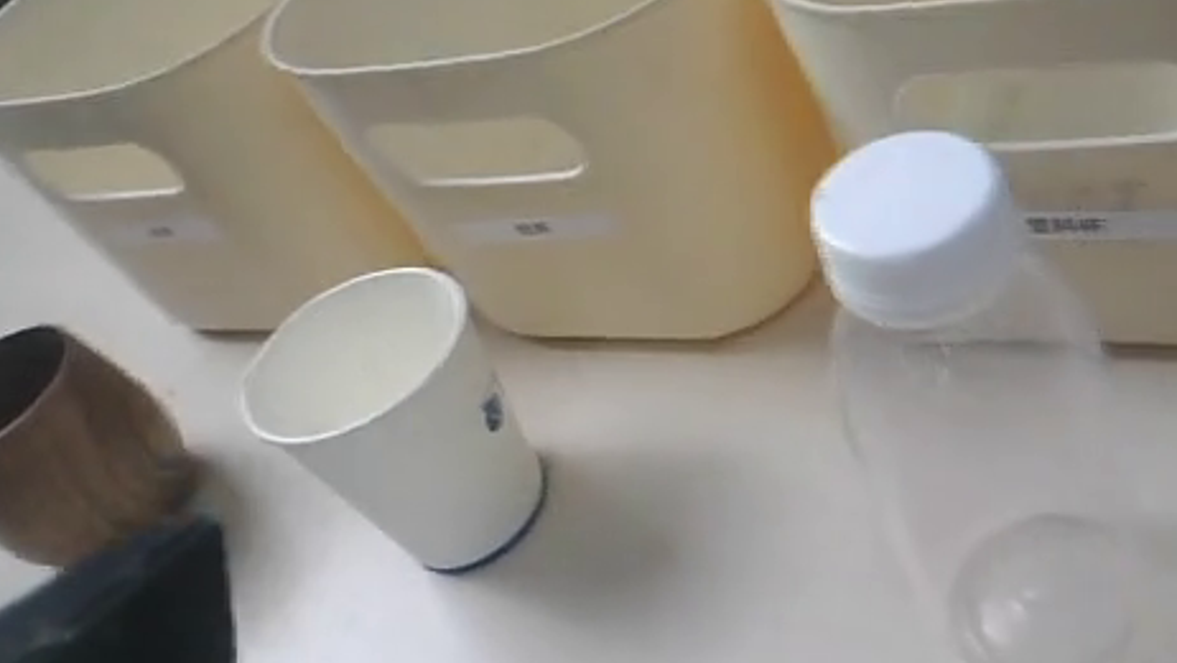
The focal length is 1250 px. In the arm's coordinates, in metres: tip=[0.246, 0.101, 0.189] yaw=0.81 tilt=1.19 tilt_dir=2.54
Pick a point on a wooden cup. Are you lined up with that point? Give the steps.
Wooden cup: at (62, 455)
Spot straight below the gripper: below the picture
Gap right in the picture ~ -0.310 m
Gap up in the picture ~ 0.211 m
Picture right, in the arm's axes = (cos(yaw), sin(yaw)) = (cos(0.81), sin(0.81)) = (0.689, 0.724)
Picture up, in the arm's axes = (-sin(yaw), cos(yaw)) = (-0.724, 0.689)
Move = gap right * picture right + gap up * picture up = -0.310 * (0.689, 0.724) + 0.211 * (-0.724, 0.689) = (-0.366, -0.079) m
Goal = tip + move = (0.246, 0.101) + (-0.366, -0.079) = (-0.120, 0.022) m
Distance to move = sqrt((-0.366)**2 + (-0.079)**2) = 0.374 m
Lined up (within 0.02 m)? 0.374 >= 0.02, so no
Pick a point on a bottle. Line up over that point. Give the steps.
Bottle: at (966, 350)
Spot straight below the gripper: below the picture
Gap right in the picture ~ 0.015 m
Gap up in the picture ~ 0.106 m
Picture right, in the arm's axes = (cos(yaw), sin(yaw)) = (cos(0.81), sin(0.81)) = (0.689, 0.724)
Picture up, in the arm's axes = (-sin(yaw), cos(yaw)) = (-0.724, 0.689)
Move = gap right * picture right + gap up * picture up = 0.015 * (0.689, 0.724) + 0.106 * (-0.724, 0.689) = (-0.066, 0.084) m
Goal = tip + move = (0.246, 0.101) + (-0.066, 0.084) = (0.180, 0.185) m
Distance to move = sqrt((-0.066)**2 + 0.084**2) = 0.107 m
Lined up already (within 0.02 m)? 0.107 >= 0.02, so no
